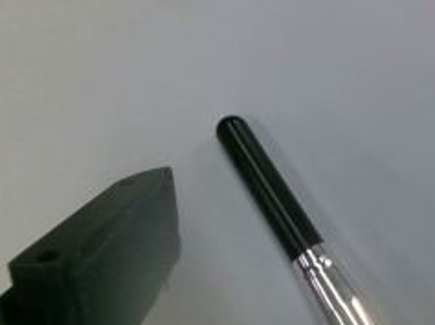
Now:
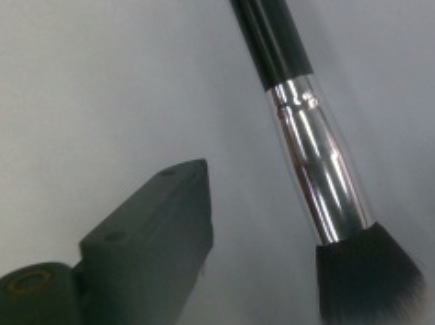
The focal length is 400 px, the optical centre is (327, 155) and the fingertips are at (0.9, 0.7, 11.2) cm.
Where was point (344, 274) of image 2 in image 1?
out of view
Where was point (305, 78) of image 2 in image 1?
[319, 246]
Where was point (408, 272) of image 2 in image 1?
out of view
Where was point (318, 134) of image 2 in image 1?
[338, 286]
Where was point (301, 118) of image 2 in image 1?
[322, 275]
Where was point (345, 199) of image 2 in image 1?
out of view
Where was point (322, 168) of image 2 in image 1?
[346, 313]
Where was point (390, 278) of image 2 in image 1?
out of view
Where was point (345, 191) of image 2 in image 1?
out of view
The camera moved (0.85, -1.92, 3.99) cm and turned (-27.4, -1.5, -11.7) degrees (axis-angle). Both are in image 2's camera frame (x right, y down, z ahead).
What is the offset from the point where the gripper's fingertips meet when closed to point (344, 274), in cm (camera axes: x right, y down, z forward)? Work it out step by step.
Same point in image 1: out of view, so can't triangulate
Depth ≈ 11.8 cm
Right of the camera = (x - centre x) × depth / focal length = (344 - 327) × 11.8 / 400 = 0.5 cm
Down from the camera = (y - centre y) × depth / focal length = (274 - 155) × 11.8 / 400 = 3.5 cm
From the fingertips = (right, down, depth) - fingertips = (0.5, 3.5, 11.8) - (0.9, 0.7, 11.2) = (-0.4, 2.8, 0.6) cm
Would closing now pinch that exact spot? no
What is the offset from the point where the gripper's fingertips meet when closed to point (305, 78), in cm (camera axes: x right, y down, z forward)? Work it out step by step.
Same point in image 1: (319, 246)
Lens distortion: small
Corrected for the turn = (319, 246) rotated by (27.4, 1.5, 11.7) degrees = (331, 50)
Parallax in y = 50 - 78 = -28 px
Pixels from centre = 50 - 155 = -105 px
Depth = (focal length × move down - pixels from centre × move ahead) / parallax = (400 × (-1.92) - (-105) × 3.99) / (-28) = (-768 - (-418.95)) / (-28) = -349.05 / (-28) = 12.5 cm
Right of the camera = (x - centre x) × depth / focal length = (305 - 327) × 12.5 / 400 = -0.7 cm
Down from the camera = (y - centre y) × depth / focal length = (78 - 155) × 12.5 / 400 = -2.4 cm
From the fingertips = (right, down, depth) - fingertips = (-0.7, -2.4, 12.5) - (0.9, 0.7, 11.2) = (-1.6, -3.1, 1.3) cm
Would closing now pinch that exact spot? no
